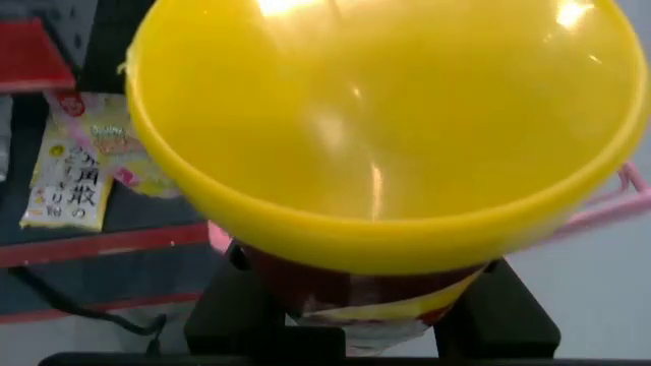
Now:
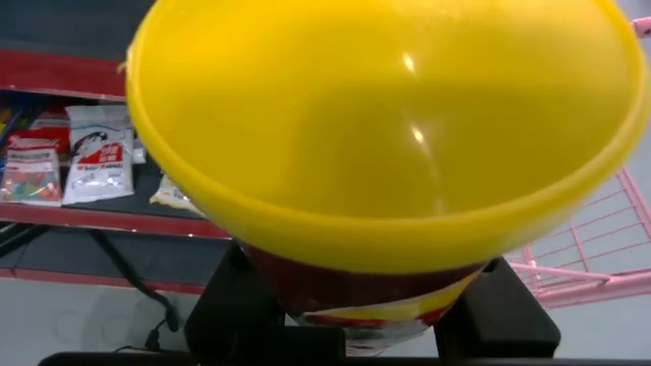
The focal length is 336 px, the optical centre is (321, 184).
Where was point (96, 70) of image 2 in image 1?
out of view
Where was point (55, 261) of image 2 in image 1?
out of view
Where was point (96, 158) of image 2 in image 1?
out of view
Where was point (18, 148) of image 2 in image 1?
out of view
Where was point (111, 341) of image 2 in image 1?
out of view
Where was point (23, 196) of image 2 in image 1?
out of view
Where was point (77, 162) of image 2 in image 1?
out of view
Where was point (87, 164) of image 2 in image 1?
out of view
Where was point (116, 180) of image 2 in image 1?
out of view
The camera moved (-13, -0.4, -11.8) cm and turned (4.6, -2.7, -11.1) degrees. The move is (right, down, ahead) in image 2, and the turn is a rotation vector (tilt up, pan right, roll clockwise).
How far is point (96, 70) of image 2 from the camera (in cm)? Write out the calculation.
Match in image 1: out of view, so can't triangulate
Estimated depth ≈ 34.0 cm
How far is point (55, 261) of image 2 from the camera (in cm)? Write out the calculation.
Match in image 1: out of view, so can't triangulate
Estimated depth ≈ 102.8 cm
